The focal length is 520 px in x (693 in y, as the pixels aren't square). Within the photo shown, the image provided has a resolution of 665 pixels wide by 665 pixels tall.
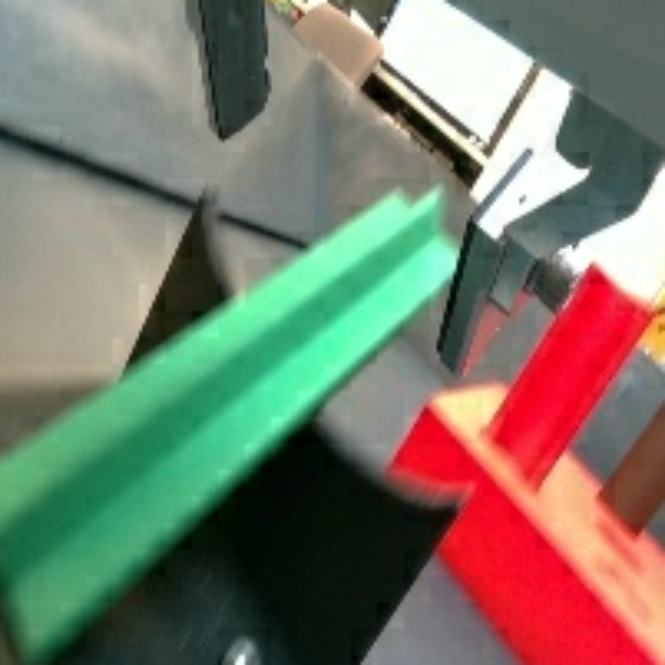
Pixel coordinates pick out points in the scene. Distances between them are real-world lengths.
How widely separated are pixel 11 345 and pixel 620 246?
604 mm

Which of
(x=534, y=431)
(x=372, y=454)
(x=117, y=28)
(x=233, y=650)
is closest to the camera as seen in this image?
(x=233, y=650)

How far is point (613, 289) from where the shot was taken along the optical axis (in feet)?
0.94

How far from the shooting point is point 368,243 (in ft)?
0.55

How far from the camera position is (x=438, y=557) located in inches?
11.57

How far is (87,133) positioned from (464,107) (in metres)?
2.16

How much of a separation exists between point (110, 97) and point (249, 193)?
0.17m

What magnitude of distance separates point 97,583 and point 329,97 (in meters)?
0.62

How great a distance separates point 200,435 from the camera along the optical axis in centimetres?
12.7

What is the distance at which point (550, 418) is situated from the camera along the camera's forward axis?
0.30 meters

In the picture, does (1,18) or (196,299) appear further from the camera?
(1,18)

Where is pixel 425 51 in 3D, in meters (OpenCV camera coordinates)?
(0.428, -0.979, 2.369)

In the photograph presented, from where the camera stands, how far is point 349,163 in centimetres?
64.4

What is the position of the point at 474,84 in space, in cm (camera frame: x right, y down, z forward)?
(62.3, -81.8, 225.2)

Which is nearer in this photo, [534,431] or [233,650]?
[233,650]

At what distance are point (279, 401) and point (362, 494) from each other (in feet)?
0.12

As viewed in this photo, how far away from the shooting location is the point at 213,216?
18.8 centimetres

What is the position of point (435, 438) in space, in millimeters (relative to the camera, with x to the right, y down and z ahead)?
(58, 45, 297)

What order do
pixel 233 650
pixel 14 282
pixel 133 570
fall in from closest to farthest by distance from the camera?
1. pixel 133 570
2. pixel 233 650
3. pixel 14 282

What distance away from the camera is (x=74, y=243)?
10.43 inches

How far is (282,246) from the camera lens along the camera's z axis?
539mm

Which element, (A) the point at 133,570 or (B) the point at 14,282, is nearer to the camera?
(A) the point at 133,570
